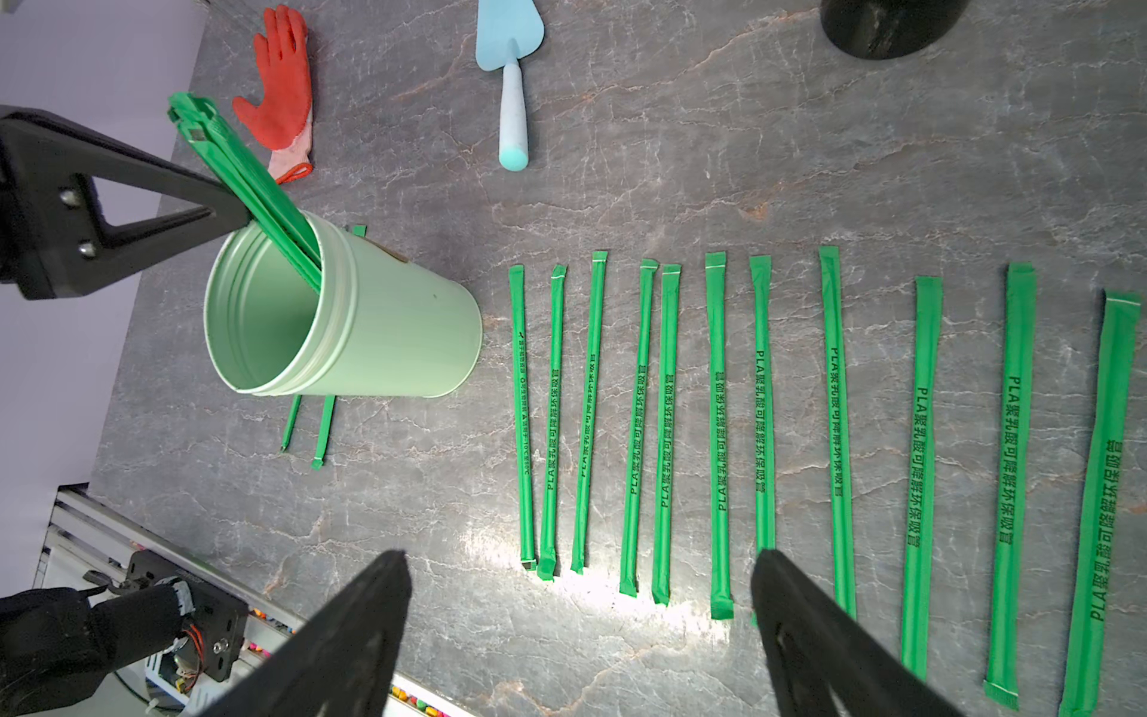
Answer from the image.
Query: Grasp planning: width of the mint-green cup?
Result: Approximately 100 millimetres.
Query: What's the range from the camera to the red glove?
Result: Looks like 489 millimetres.
Query: Checking: how far is the mint-green cup from my camera right now?
Result: 270 millimetres, roughly.
